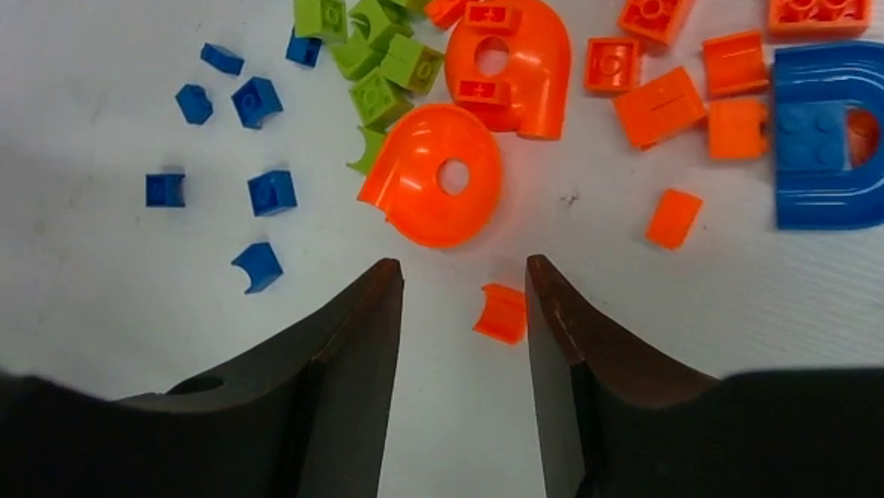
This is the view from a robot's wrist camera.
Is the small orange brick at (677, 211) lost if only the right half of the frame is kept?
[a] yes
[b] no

b

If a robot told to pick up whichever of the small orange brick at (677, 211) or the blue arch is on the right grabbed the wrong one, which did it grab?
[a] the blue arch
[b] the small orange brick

b

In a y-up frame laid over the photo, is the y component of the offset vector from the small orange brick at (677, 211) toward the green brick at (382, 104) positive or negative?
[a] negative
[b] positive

b

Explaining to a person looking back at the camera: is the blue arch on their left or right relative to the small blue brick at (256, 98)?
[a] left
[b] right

a

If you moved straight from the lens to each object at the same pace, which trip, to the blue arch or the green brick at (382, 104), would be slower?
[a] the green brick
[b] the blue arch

a

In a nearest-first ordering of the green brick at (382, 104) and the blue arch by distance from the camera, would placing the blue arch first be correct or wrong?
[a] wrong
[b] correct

b

